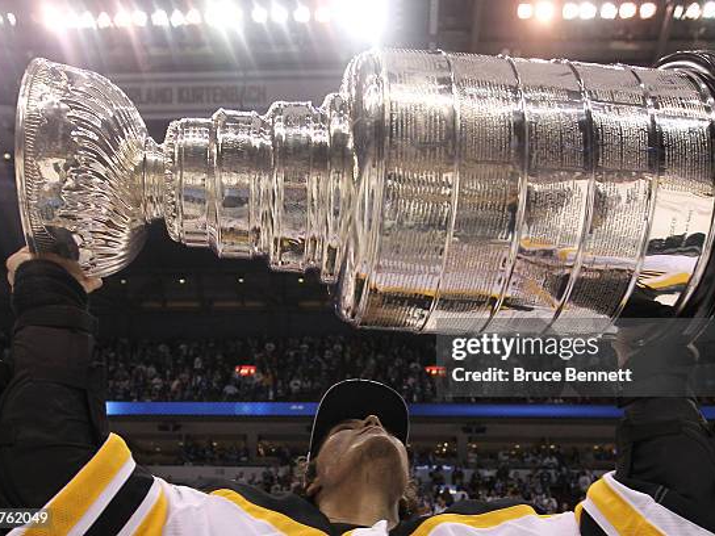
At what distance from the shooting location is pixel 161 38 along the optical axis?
6.33 meters

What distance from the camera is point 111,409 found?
393 inches

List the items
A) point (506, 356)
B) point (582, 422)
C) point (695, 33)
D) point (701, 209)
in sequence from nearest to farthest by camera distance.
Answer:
point (701, 209), point (506, 356), point (695, 33), point (582, 422)

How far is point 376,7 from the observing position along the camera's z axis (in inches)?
218

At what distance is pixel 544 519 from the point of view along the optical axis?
3.29 feet

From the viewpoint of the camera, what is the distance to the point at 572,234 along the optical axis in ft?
2.06

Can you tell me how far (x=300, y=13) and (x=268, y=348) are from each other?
6.38 meters

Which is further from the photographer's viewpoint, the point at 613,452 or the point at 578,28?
the point at 613,452

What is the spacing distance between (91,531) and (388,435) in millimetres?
533

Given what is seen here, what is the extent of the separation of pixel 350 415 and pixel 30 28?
5.85 meters

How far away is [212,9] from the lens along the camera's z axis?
237 inches

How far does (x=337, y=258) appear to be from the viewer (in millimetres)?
681

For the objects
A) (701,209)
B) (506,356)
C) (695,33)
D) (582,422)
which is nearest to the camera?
(701,209)

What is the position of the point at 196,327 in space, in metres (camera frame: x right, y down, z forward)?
(-2.56, 0.95, 12.46)

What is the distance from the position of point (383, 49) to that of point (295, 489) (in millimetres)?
914

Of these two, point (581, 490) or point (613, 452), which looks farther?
point (613, 452)

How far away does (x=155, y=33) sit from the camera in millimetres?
6303

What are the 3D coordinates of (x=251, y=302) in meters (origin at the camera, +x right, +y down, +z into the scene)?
(-1.68, 0.55, 12.44)

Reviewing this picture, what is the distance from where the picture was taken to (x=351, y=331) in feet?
37.4

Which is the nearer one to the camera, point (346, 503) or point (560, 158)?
point (560, 158)

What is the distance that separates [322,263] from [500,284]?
158 mm

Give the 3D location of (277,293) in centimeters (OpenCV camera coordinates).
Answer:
(-122, 39, 1202)

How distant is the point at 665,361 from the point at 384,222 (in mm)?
346
